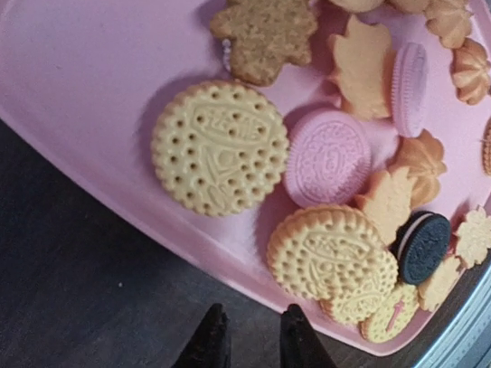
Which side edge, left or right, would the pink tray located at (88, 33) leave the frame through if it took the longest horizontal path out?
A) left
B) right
B) right
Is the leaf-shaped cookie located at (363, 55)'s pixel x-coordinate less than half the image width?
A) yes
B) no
B) no
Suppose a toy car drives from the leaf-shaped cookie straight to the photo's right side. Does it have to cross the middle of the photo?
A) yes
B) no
B) no
